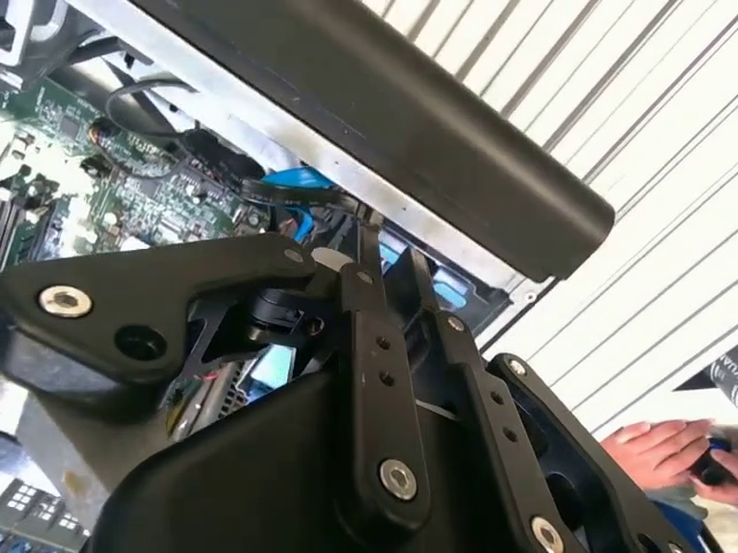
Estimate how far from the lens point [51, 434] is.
About 2.5 in.
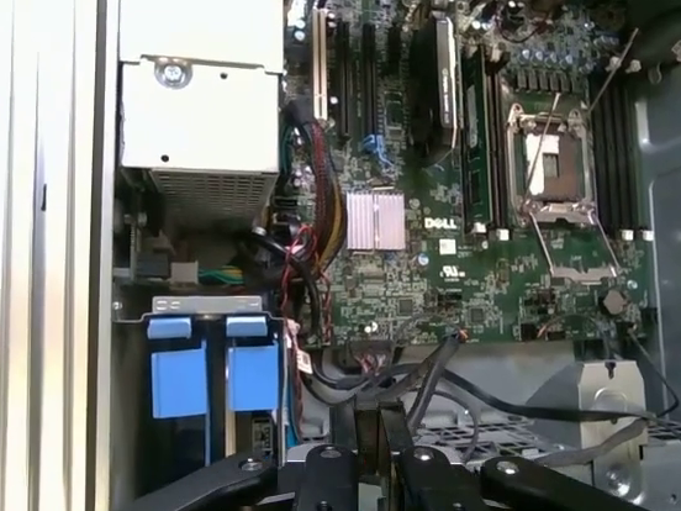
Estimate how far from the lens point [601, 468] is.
About 11.7 in.
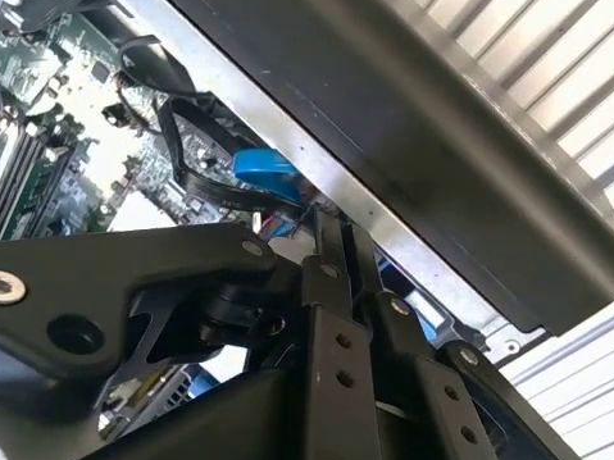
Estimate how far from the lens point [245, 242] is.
About 4.5 in.
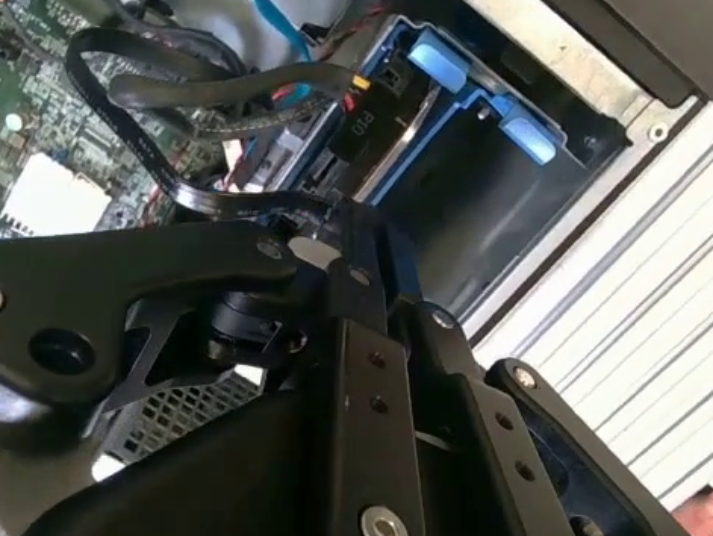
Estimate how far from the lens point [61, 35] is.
About 11.4 in.
